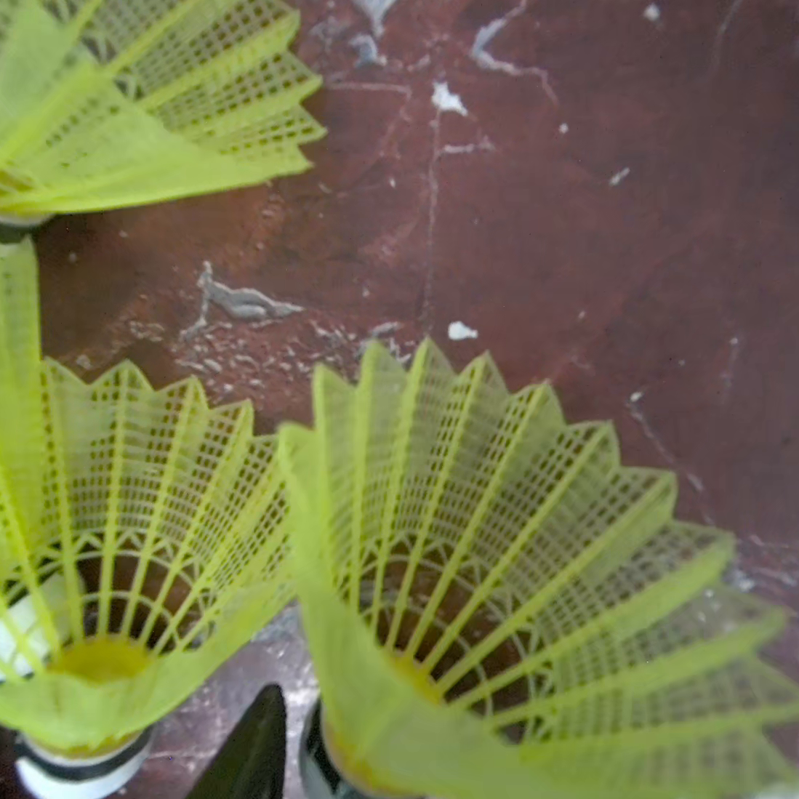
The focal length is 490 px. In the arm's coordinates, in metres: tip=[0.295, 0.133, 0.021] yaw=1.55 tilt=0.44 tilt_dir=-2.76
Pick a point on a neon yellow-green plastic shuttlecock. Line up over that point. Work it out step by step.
Neon yellow-green plastic shuttlecock: pixel (42, 525)
Going straight down, the gripper lands at: (412, 680)
Gap right in the image ≈ -0.076 m
Gap up in the image ≈ 0.031 m
Image right, in the arm's axes = (cos(yaw), sin(yaw)) = (cos(1.55), sin(1.55)) = (0.021, 1.000)
Image up, in the arm's axes = (-sin(yaw), cos(yaw)) = (-1.000, 0.021)
Move = gap right × image right + gap up × image up = -0.076 × (0.021, 1.000) + 0.031 × (-1.000, 0.021) = (-0.033, -0.075) m
Target = tip + move = (0.295, 0.133) + (-0.033, -0.075) = (0.262, 0.058) m
Length of the move = √((-0.033)² + (-0.075)²) = 0.082 m
Lined up before the move (within 0.02 m)? 0.082 ≥ 0.02, so no
